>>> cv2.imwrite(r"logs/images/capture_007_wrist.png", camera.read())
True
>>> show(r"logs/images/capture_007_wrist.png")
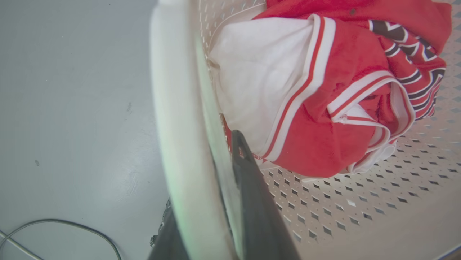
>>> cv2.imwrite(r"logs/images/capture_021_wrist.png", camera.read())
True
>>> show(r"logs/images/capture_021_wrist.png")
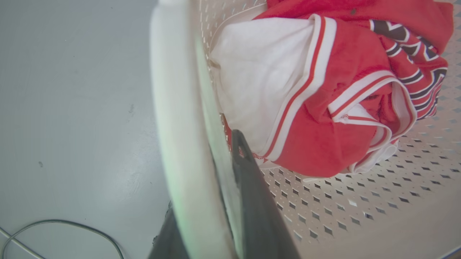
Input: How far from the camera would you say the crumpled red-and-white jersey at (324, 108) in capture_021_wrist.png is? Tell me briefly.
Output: 7.5 inches from the camera.
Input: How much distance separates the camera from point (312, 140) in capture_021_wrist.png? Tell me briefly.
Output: 8.1 inches.
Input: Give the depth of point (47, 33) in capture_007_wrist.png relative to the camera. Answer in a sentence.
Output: The camera is 12.7 inches from point (47, 33) in capture_007_wrist.png.
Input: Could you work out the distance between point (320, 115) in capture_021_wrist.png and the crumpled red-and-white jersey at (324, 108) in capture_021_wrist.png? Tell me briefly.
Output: About 0.3 inches.
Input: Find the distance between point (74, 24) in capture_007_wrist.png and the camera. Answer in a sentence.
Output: That's 12.8 inches.
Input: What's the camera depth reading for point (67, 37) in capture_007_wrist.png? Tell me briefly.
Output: Roughly 12.8 inches.
